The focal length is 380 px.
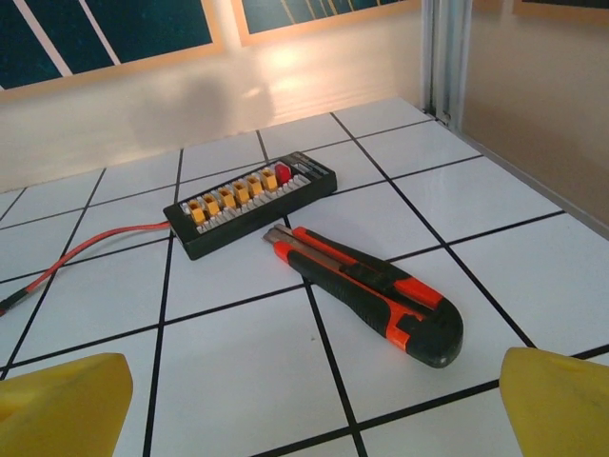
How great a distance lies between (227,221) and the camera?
30.1 centimetres

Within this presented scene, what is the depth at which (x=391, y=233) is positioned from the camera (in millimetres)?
283

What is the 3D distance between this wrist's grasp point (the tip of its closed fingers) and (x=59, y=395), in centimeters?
5.4

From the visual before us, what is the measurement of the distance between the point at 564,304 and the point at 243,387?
18.6 centimetres

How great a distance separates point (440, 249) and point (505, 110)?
0.224m

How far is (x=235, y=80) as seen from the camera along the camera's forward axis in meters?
0.455

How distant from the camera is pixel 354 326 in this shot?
22.2 centimetres

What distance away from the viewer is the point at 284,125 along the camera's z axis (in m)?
0.490

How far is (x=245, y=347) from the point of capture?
0.223 metres

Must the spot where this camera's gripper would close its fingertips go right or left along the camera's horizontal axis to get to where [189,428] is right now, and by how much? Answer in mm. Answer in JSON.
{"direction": "left", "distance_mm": 60}

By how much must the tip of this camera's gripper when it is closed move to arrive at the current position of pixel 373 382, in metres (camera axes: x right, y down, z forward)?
(0.034, 0.042, 0.099)

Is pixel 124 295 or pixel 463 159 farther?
pixel 463 159

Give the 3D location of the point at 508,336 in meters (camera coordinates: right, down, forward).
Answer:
(0.110, 0.056, 0.200)

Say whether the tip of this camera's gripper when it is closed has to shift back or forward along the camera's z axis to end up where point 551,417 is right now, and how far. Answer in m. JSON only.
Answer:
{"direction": "back", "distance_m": 0.019}

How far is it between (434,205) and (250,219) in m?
0.149

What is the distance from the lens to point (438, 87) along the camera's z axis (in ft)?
1.557

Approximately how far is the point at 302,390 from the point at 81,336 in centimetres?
16.0

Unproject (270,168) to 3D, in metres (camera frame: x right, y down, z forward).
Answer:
(-0.032, -0.061, 0.361)

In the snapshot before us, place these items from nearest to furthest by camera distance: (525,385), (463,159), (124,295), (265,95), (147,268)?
(525,385)
(124,295)
(147,268)
(463,159)
(265,95)

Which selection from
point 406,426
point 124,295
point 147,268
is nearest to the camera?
point 406,426

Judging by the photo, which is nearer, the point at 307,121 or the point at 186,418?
the point at 186,418

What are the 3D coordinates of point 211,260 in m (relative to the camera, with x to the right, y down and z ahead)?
(-0.072, 0.022, 0.293)

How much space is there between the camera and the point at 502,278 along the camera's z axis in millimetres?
232

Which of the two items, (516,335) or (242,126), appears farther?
(242,126)

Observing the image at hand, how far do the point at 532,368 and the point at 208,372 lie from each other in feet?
0.575

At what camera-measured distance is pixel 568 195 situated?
0.344 m

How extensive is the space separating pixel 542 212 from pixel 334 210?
15.7 cm
